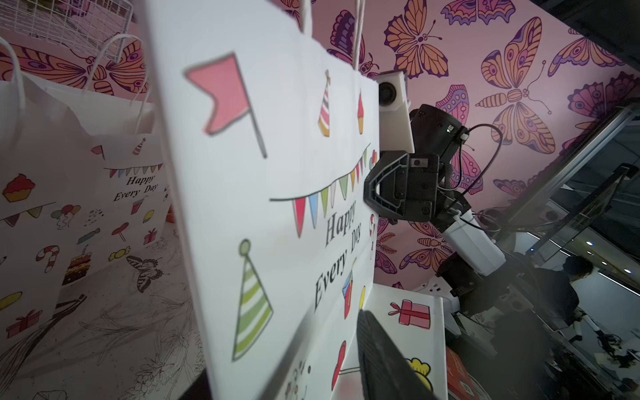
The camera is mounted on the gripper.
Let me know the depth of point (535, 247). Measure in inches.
around 19.3 inches
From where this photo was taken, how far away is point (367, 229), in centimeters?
around 19.9 centimeters
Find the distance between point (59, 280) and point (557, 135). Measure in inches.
around 41.2 inches
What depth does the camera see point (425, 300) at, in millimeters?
around 249 millimeters
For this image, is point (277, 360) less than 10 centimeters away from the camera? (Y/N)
Y
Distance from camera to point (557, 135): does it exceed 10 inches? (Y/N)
Y
